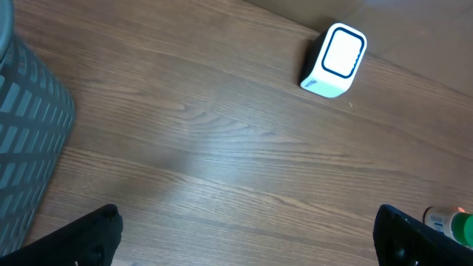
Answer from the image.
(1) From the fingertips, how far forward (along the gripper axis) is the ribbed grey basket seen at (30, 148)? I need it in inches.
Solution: 6.2 in from the fingertips.
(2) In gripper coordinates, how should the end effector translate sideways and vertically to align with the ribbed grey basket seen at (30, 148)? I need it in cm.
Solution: It's 22.8 cm to the left and 5.7 cm down in the gripper's frame.
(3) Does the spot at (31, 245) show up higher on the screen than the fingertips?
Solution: No.
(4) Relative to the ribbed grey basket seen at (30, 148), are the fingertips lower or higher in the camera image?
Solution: The fingertips are lower in the camera image.
